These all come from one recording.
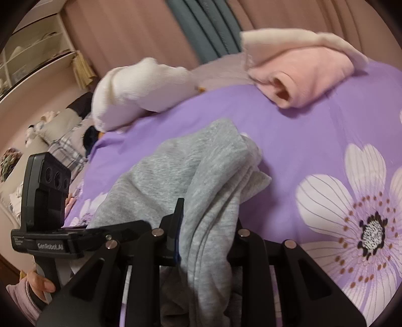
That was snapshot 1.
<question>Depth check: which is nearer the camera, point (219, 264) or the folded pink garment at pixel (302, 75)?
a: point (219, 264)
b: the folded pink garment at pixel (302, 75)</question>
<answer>a: point (219, 264)</answer>
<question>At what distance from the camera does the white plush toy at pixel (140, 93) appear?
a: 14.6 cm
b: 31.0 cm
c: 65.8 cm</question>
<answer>b: 31.0 cm</answer>
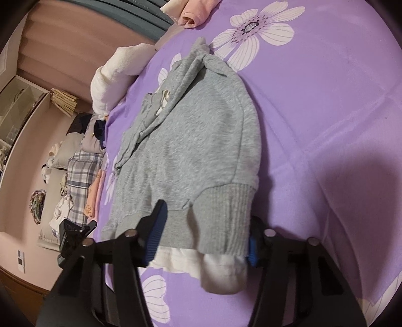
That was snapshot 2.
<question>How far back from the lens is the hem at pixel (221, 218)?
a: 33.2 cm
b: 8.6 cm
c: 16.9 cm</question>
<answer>b: 8.6 cm</answer>
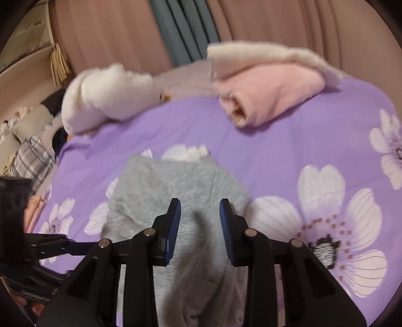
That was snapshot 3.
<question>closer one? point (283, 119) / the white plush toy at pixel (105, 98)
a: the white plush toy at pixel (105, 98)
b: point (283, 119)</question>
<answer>b: point (283, 119)</answer>
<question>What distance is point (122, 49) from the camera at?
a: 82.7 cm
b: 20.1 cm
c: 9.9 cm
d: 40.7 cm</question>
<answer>a: 82.7 cm</answer>
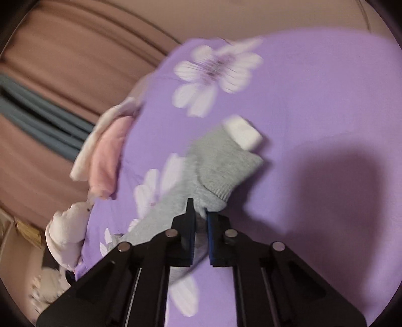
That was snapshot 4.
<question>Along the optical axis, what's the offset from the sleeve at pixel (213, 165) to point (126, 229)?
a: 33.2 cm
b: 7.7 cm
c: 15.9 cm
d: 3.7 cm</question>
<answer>c: 15.9 cm</answer>
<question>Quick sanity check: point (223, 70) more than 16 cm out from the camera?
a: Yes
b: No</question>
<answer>a: Yes</answer>
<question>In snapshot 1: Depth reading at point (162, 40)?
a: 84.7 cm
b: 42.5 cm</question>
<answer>a: 84.7 cm</answer>
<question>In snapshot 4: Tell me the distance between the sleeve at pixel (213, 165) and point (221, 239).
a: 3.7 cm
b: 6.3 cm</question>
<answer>b: 6.3 cm</answer>
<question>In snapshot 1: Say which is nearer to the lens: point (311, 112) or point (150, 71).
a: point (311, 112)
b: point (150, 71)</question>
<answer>a: point (311, 112)</answer>
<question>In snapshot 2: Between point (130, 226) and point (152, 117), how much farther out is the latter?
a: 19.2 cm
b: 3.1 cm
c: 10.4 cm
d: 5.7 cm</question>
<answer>c: 10.4 cm</answer>
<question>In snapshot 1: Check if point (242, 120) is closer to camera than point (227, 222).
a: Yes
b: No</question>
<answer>b: No</answer>
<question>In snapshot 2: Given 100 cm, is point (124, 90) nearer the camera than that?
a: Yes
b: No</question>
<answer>a: Yes</answer>
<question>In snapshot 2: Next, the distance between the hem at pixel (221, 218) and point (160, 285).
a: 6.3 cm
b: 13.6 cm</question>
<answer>b: 13.6 cm</answer>
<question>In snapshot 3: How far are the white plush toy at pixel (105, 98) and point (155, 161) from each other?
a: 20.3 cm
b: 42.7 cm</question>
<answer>a: 20.3 cm</answer>
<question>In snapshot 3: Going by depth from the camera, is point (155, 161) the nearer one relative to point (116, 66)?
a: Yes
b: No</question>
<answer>a: Yes</answer>
